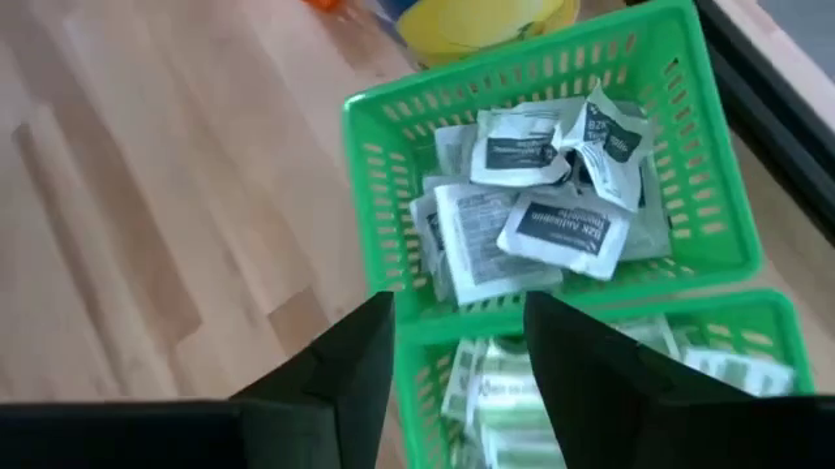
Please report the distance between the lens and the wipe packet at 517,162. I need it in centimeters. ~19.2 cm
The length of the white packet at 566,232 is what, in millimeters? ~49 mm
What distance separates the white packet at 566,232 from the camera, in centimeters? ~18.3 cm
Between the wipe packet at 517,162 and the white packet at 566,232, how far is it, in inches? ~1.5 in
